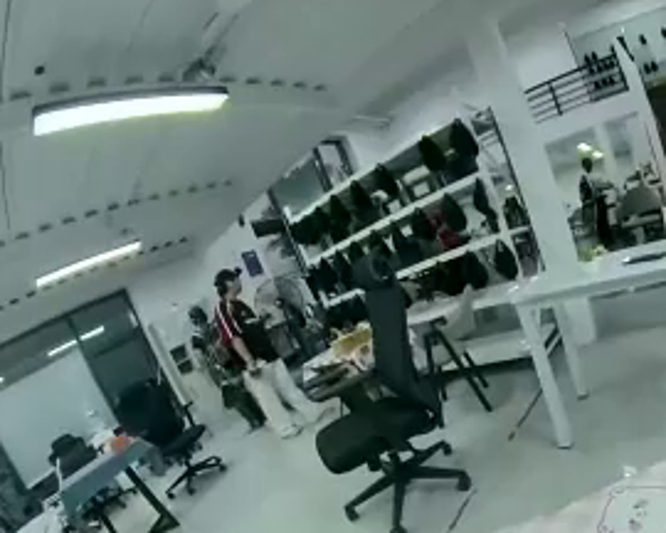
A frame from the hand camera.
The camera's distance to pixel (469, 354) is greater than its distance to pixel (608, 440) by 1.50m.
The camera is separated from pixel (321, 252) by 3.45m.
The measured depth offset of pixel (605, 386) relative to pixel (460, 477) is 0.24m.
